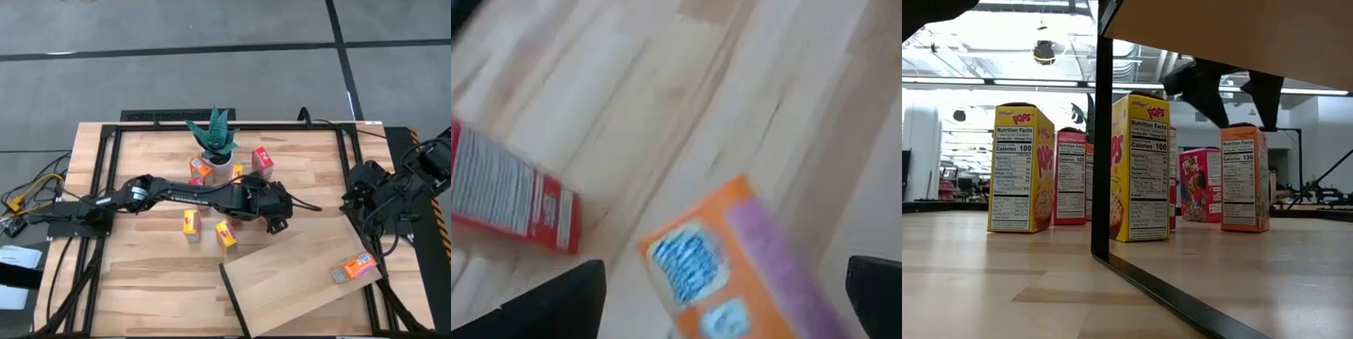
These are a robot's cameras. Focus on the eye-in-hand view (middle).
Input: From the jaws, how far left or right is the orange box located at (757, 314)?
Output: Right by 8 mm
Input: Compute the depth of the orange box located at (757, 314) in camera coordinates.
A) 105 mm
B) 174 mm
Output: A
